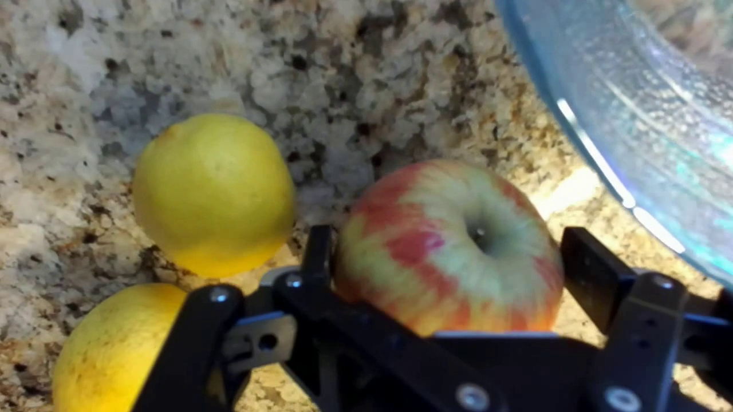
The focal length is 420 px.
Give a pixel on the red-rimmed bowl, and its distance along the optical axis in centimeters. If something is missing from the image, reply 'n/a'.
n/a
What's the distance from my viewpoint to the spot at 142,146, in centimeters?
It's 18.4 cm away.
